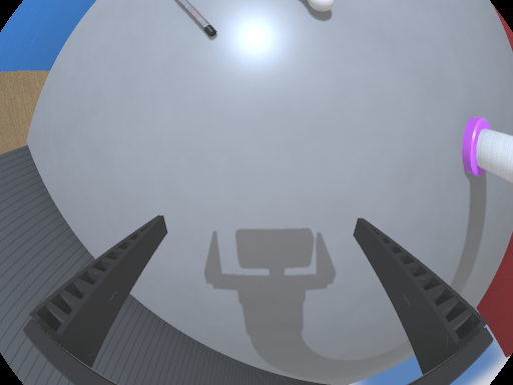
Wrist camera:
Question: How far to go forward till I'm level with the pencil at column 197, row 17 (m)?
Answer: 0.088 metres forward.

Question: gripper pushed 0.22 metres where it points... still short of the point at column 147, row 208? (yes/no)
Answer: No.

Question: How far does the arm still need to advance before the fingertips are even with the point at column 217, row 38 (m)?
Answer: Estimated 0.096 metres.

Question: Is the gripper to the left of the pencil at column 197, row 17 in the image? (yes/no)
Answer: No.

